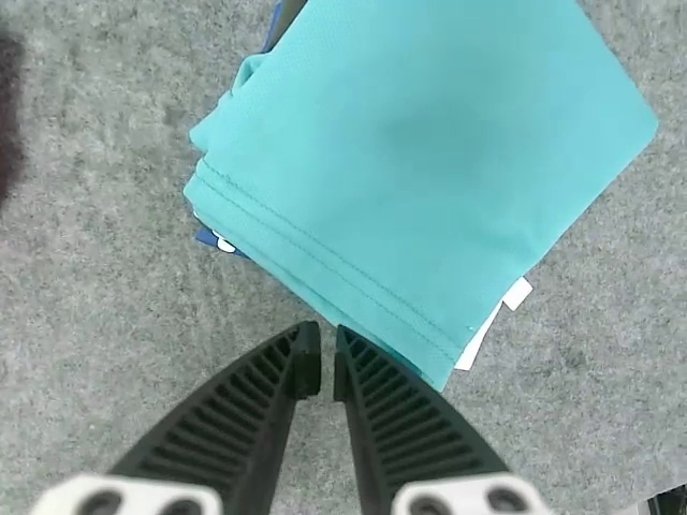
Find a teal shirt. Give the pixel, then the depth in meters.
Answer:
[428, 173], 0.198 meters

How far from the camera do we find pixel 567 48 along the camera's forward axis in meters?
0.199

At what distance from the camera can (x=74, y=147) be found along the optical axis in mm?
250

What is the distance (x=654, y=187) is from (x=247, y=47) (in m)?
0.253

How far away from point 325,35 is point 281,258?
91 millimetres

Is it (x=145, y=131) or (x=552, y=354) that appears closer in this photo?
(x=145, y=131)

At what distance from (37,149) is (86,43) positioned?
0.060 m

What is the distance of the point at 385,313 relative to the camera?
0.200 meters

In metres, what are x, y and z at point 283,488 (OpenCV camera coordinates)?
(-0.041, 0.135, 0.283)

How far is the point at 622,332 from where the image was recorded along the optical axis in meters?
0.304

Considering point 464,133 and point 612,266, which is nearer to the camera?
point 464,133

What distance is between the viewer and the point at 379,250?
0.201 metres

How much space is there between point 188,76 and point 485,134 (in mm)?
157

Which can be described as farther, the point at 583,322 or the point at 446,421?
the point at 583,322

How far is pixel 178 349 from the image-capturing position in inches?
10.56

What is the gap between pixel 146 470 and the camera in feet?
0.261

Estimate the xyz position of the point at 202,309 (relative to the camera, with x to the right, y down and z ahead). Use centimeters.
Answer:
(-8.4, 2.9, 26.8)

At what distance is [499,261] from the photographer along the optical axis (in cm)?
20.3
